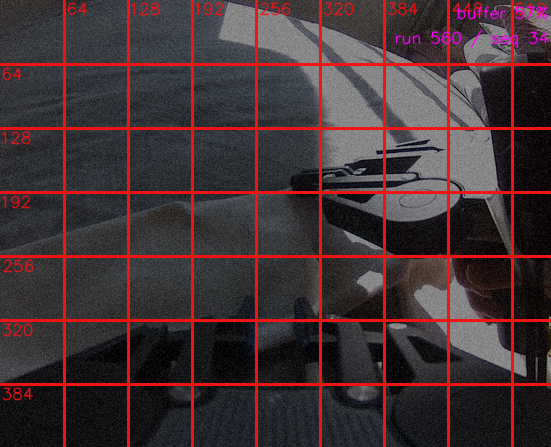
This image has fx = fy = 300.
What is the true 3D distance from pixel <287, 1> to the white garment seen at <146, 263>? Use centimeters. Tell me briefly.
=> Approximately 240.6 centimetres.
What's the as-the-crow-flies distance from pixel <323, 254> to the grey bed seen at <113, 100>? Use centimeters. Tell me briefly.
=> My estimate is 25.8 centimetres.
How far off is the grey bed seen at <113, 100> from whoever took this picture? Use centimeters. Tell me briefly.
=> Somewhere near 26.5 centimetres.
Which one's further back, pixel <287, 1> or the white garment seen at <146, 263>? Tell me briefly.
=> That would be pixel <287, 1>.
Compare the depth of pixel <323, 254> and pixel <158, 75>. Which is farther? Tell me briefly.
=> Pixel <158, 75> is the farther one.
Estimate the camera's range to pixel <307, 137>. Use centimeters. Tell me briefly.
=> Depth: 31.0 centimetres.
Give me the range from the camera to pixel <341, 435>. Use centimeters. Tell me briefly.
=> Depth: 4.5 centimetres.
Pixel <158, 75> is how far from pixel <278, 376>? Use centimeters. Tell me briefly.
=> Roughly 36.0 centimetres in a straight line.
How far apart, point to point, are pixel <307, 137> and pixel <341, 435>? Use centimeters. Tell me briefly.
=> Straight line: 29.6 centimetres.
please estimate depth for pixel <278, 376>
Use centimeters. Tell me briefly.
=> That's 13.5 centimetres.
